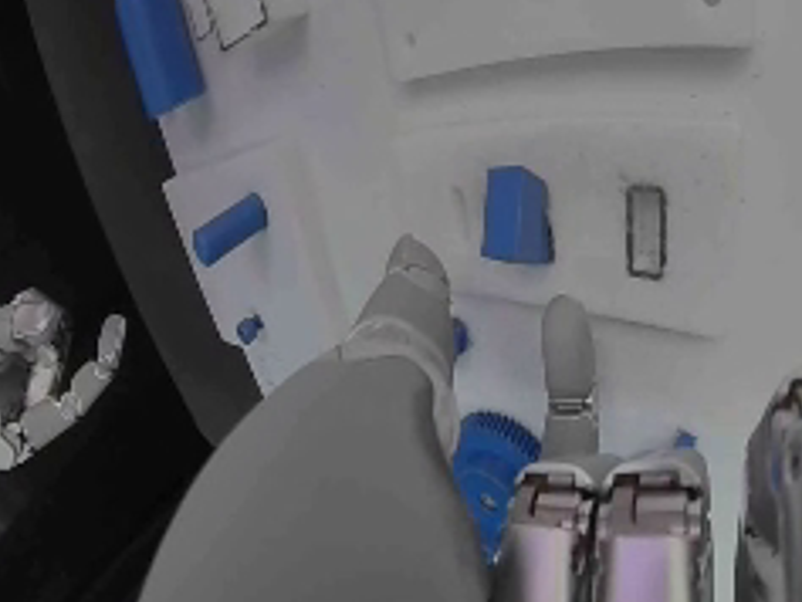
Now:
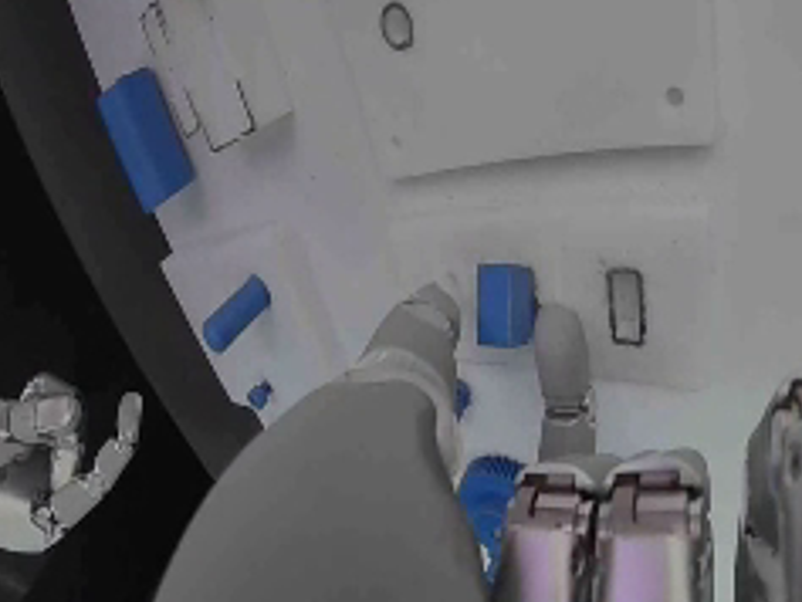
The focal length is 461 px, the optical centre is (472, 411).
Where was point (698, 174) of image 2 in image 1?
[732, 89]
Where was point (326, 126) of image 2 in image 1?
[341, 30]
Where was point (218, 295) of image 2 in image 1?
[213, 206]
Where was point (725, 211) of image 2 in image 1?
[759, 133]
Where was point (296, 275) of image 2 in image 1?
[296, 194]
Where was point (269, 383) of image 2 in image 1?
[259, 317]
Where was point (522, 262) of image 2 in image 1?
[536, 171]
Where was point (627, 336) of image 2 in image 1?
[645, 268]
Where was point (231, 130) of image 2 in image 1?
[243, 24]
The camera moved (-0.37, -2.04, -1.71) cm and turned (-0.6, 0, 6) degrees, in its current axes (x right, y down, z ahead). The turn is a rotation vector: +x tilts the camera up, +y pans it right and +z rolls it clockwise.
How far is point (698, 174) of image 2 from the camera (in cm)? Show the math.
In image 1: (732, 89)
Lens distortion: too large to triangulate
Estimated depth ~ 11.1 cm
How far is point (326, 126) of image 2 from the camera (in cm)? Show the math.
In image 1: (341, 30)
Lens distortion: too large to triangulate
Estimated depth ~ 16.1 cm
